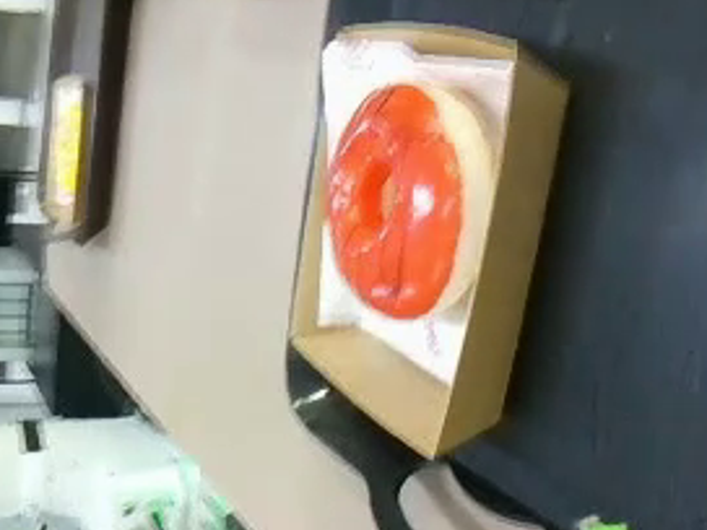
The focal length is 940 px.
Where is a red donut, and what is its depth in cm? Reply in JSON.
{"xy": [411, 157], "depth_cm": 34.4}
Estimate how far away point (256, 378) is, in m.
0.570
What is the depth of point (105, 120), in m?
0.884
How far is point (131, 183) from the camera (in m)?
0.843
